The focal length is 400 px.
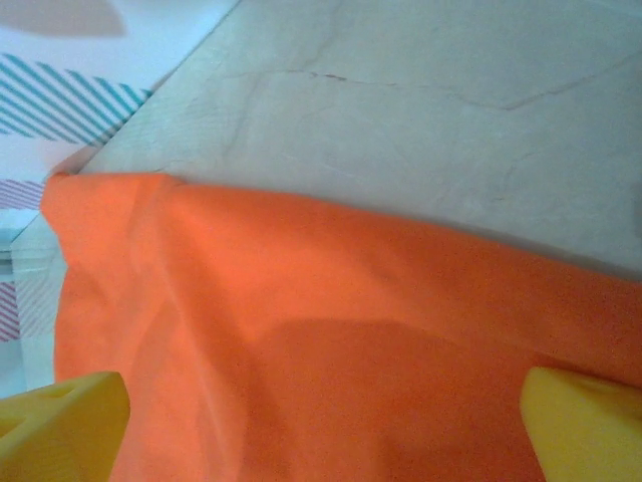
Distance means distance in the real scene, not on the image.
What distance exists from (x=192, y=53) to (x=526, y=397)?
19.6 centimetres

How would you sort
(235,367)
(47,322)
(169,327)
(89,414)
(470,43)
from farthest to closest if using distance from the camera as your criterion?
(47,322) > (169,327) > (235,367) > (470,43) > (89,414)

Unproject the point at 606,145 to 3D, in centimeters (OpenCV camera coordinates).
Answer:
(6.2, -2.1, 8.4)

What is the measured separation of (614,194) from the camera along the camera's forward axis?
8.3cm

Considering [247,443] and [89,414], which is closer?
[89,414]

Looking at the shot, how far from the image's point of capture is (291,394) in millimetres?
147

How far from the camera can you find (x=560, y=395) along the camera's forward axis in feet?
0.258

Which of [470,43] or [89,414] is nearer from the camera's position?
[89,414]

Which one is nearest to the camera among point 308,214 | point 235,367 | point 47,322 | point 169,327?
point 308,214

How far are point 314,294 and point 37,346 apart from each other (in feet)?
1.481

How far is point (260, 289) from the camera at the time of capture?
0.508 ft

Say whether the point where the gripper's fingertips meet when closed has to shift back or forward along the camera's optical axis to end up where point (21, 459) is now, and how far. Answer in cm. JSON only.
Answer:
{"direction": "back", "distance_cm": 3.0}

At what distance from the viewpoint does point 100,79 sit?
20.4 centimetres

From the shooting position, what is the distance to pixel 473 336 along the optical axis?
0.339ft

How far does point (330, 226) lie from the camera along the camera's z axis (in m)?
0.130

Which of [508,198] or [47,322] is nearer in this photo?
[508,198]

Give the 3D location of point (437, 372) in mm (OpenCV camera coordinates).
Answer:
(35, 37, 112)

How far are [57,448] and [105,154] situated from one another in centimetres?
24.4

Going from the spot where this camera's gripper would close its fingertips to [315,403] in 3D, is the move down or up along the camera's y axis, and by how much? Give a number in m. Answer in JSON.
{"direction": "down", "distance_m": 0.022}

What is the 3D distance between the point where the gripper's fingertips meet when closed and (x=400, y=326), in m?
0.036

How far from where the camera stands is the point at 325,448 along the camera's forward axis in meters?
0.137

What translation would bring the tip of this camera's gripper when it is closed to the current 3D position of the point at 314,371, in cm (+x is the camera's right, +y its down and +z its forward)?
(-0.2, 1.1, 4.9)

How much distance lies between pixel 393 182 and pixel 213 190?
0.086m

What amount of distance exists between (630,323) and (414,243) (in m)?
0.052

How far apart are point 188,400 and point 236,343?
0.202 feet

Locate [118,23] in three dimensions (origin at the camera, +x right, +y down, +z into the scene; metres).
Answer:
(-0.085, -0.094, 0.167)

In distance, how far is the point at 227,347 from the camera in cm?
16.3
